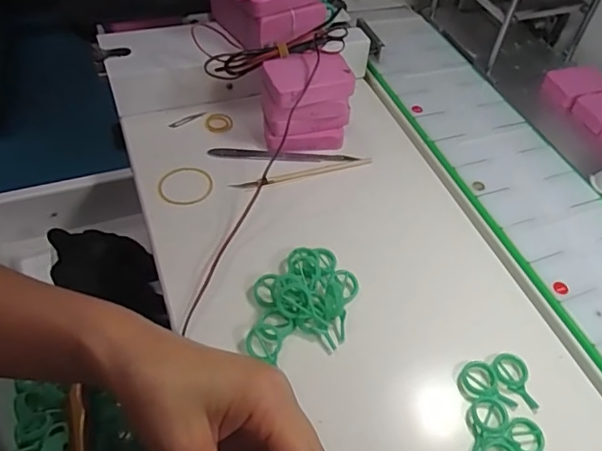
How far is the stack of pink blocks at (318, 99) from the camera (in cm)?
45.6
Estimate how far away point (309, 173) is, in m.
0.450
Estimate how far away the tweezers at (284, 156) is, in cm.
46.3
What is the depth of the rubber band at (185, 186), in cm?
42.8
